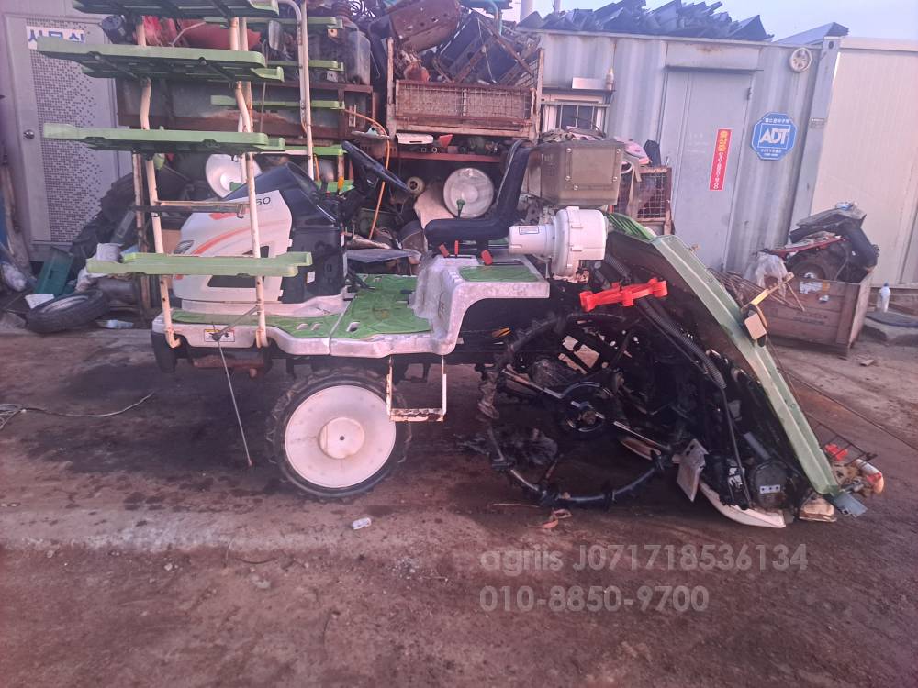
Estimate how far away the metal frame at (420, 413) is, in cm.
289.2
